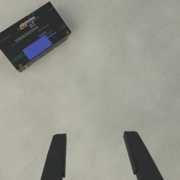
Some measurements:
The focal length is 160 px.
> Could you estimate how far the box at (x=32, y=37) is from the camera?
14.9 cm
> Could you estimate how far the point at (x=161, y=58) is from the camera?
22.5 cm
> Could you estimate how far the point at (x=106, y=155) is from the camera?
20.4 cm
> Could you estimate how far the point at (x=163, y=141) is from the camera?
22.9 cm
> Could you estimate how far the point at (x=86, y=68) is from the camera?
19.4 cm
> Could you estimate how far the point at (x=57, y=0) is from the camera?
18.3 cm
